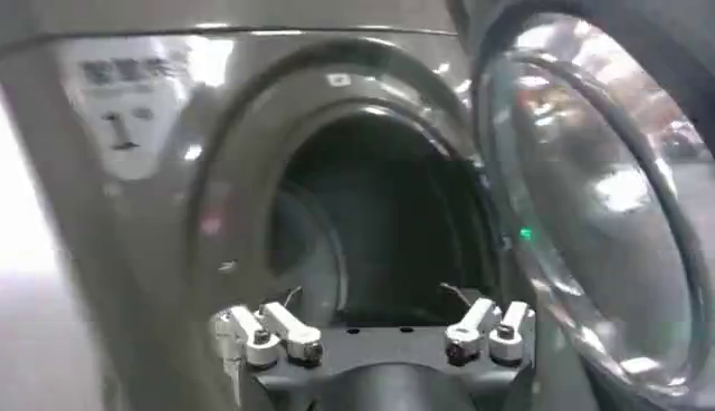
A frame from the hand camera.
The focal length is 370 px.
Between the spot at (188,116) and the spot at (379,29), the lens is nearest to the spot at (188,116).
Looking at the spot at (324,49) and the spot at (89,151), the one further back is the spot at (324,49).
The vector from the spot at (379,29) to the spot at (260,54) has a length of nineteen centimetres.
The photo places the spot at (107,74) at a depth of thirty-one centimetres.
